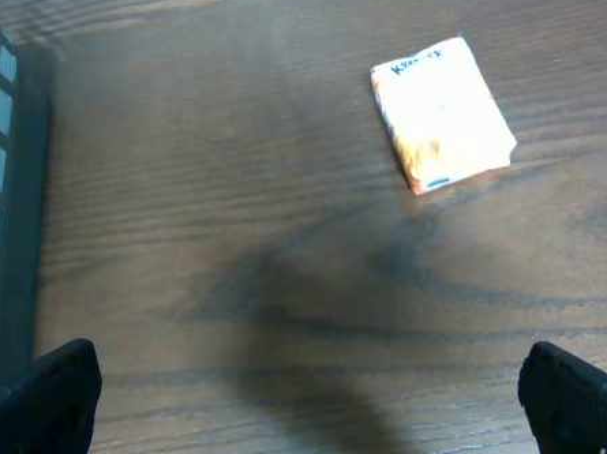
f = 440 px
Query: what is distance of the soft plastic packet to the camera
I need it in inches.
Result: ~8.8 inches
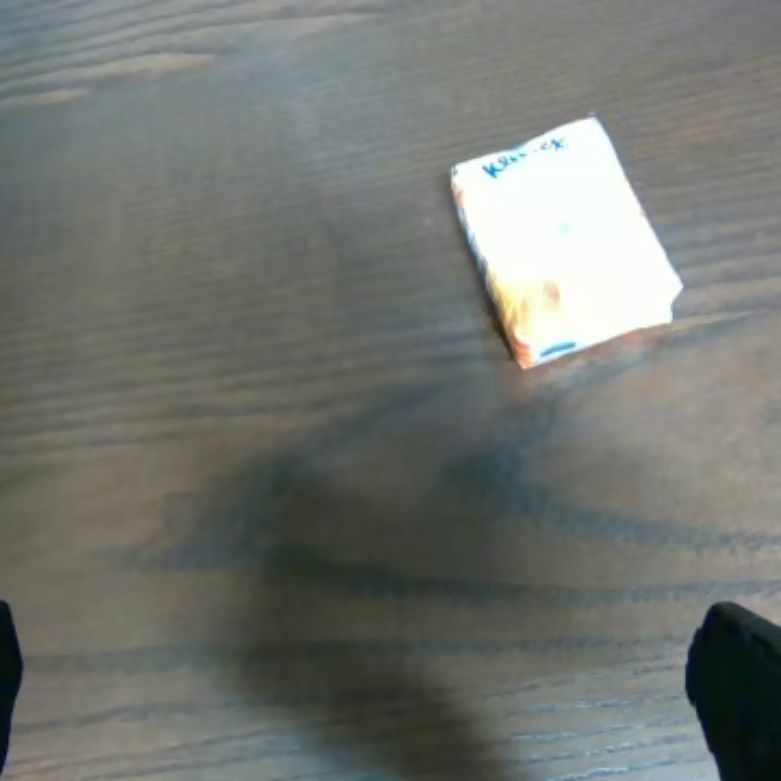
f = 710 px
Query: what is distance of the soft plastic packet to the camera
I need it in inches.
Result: ~8.9 inches
